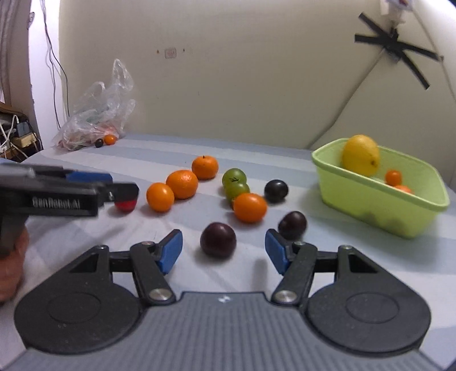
For someone standing behind the camera and facing the same way, is the dark fruit near (276, 190) to their left or right of the small orange near (110, 139)?

right

If paper is unrolled rightward across the image from beyond both, which of the dark fruit near (276, 190) or the small orange near (110, 139) vanishes under it first?

the small orange

In an unmirrored copy of the camera image, which side of the lemon would the dark plum appear on: right or left?

left

Assuming identical actual sizes, which would cover more pixels: the small orange near (110, 139) or the lemon?

the lemon

If the camera may only move in a straight line, which of the small orange near (110, 139) or the lemon is the longer trip to bump?

the small orange

If the arm adds an item to the left end of the row formed by the lemon and the orange tomato near (250, 207), which one does it go next to, the lemon or the orange tomato near (250, 207)?

the orange tomato

